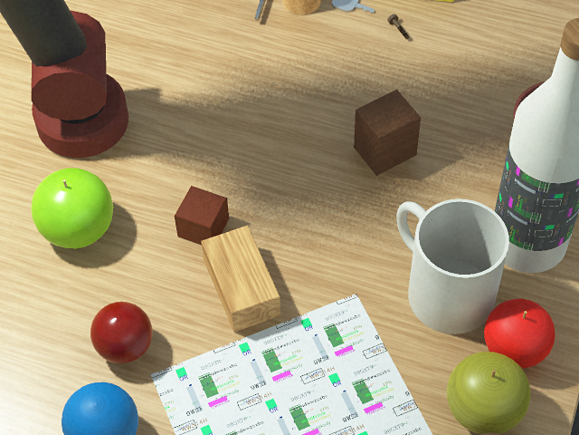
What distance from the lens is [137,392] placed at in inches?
44.70

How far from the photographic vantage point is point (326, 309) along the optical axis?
118.0 centimetres

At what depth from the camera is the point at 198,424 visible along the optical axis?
111.7 centimetres

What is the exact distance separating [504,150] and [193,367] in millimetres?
396

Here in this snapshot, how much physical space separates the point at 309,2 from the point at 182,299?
1.270ft

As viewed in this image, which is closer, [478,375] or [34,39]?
[478,375]

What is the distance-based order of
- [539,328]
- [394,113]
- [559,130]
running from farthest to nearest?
[394,113] > [539,328] > [559,130]

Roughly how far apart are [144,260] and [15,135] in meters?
0.213

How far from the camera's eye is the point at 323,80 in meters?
1.336

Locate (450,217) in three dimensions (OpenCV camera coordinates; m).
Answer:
(0.149, 0.000, 1.143)

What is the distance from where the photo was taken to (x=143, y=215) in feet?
4.080

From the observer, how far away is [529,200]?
1104mm

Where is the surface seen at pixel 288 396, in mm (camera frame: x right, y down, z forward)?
(-1, 163, 1131)

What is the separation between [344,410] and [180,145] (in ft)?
1.125

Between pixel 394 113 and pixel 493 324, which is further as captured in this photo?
pixel 394 113

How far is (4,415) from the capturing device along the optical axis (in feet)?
3.692

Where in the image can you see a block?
[241, 278]

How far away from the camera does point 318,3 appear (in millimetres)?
1388

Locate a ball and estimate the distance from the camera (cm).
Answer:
(121, 333), 111.0 cm
